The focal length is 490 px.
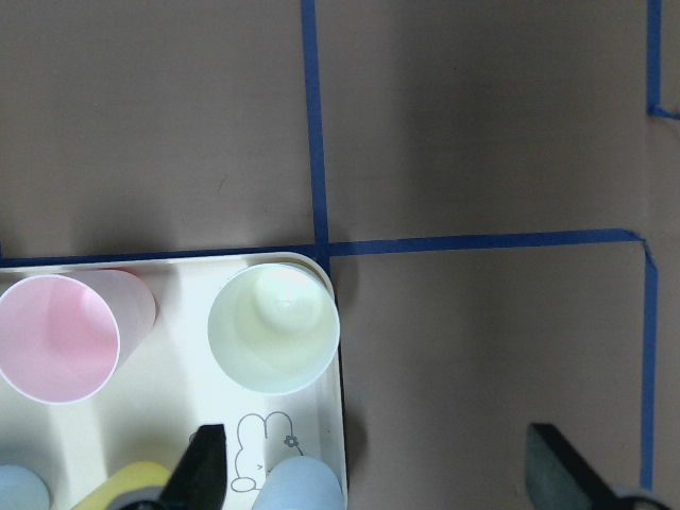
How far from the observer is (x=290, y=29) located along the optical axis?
340 mm

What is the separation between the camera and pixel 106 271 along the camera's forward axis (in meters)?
0.335

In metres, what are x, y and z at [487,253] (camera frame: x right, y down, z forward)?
(0.105, -0.003, 0.359)

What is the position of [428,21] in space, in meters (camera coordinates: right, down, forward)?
(0.059, -0.162, 0.340)

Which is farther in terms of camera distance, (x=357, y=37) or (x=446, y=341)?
(x=446, y=341)

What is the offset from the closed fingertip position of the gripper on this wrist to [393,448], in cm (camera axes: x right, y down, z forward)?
(2.6, 8.9, 21.6)

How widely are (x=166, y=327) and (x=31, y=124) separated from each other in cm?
17.2

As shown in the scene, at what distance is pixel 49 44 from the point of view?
340mm

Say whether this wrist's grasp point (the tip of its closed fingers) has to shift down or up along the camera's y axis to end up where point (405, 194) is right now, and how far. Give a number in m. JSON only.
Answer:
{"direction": "up", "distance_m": 0.102}

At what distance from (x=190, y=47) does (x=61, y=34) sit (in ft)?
0.296

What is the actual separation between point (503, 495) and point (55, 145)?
422 millimetres

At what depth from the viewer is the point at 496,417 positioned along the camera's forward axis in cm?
37.4

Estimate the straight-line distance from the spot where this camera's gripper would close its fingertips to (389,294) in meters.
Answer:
0.206

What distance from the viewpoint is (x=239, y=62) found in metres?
0.342

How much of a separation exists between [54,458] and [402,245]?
1.011 feet

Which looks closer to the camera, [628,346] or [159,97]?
[159,97]

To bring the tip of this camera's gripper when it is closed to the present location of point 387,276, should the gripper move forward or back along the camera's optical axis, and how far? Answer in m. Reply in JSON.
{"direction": "forward", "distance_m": 0.201}

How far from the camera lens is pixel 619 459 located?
37.8cm

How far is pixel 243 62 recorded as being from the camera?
1.123ft

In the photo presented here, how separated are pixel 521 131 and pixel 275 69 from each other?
0.178 m

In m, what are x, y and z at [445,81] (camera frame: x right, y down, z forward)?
(0.072, -0.123, 0.345)

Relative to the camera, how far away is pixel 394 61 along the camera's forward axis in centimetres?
34.3

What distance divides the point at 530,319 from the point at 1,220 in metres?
0.392

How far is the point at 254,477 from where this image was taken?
0.378 meters
